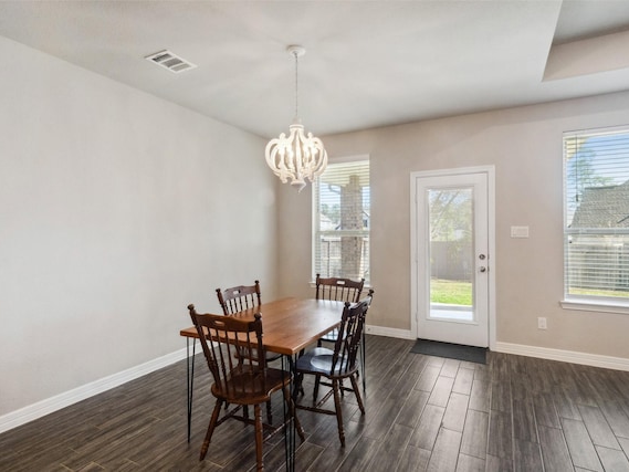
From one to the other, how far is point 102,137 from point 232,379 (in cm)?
243

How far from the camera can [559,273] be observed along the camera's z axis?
11.9ft

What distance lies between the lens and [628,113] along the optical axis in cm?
333

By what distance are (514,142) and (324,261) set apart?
2787 mm

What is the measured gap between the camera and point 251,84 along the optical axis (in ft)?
10.6

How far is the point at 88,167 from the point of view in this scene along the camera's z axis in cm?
292

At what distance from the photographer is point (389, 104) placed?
3.74 meters

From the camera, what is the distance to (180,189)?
3.76 meters

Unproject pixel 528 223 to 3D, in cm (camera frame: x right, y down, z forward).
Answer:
(235, -13, 375)

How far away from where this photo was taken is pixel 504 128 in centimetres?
386

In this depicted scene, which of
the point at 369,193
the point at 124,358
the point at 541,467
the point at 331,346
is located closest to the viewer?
the point at 541,467

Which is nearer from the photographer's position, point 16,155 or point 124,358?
point 16,155

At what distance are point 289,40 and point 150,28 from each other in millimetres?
941

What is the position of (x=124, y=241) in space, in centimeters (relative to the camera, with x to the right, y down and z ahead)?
(-178, 5, 320)

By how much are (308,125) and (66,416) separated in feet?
12.5

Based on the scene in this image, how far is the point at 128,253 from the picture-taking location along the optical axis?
324cm

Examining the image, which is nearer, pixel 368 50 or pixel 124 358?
pixel 368 50

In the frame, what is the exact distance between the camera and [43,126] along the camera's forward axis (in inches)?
103

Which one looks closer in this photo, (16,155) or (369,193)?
(16,155)

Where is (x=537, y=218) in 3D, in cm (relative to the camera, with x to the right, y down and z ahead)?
(242, -19, 371)

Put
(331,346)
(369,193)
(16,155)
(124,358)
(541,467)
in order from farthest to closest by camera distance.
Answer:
(369,193) > (331,346) > (124,358) > (16,155) > (541,467)

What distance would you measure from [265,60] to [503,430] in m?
3.25

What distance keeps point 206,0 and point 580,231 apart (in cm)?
397
